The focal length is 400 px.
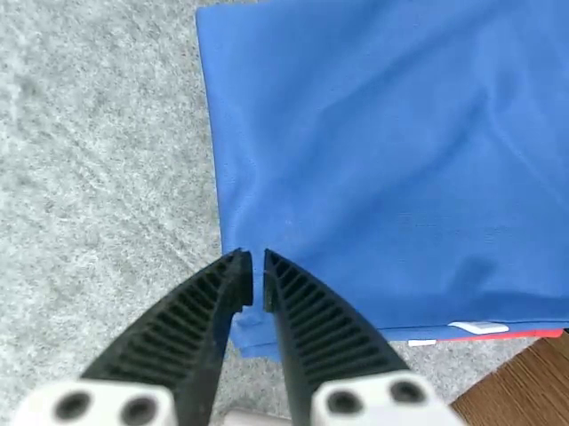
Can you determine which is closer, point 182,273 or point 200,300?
point 200,300

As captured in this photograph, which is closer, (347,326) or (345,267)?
(347,326)

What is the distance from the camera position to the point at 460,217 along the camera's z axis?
0.17 metres

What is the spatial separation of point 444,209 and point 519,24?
0.250 feet

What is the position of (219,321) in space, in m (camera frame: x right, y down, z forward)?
(-0.016, 0.030, 0.107)

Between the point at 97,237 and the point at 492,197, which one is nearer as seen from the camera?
the point at 492,197

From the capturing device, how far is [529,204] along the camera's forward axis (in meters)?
0.17

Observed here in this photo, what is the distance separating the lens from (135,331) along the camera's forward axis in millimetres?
94

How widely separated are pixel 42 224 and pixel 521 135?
0.755 feet

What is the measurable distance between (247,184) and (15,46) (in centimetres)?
12.9

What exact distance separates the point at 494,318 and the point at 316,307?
0.12 metres

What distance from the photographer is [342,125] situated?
167mm

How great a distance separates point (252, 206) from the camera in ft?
0.57

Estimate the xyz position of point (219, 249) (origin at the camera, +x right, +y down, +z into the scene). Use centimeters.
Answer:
(-3.2, 2.3, 21.6)

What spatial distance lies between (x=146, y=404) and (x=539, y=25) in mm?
179

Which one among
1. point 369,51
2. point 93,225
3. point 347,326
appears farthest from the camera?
point 93,225

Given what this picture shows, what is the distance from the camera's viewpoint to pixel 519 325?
0.18 meters

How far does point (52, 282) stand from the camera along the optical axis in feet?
0.73

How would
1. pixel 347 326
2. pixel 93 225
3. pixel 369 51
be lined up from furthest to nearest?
pixel 93 225 > pixel 369 51 > pixel 347 326

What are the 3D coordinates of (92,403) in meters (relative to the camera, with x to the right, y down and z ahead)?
(-0.034, 0.036, 0.074)

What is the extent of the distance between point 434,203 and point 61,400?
0.15 metres

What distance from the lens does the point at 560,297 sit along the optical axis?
0.586 ft

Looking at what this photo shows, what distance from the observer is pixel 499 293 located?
0.591ft
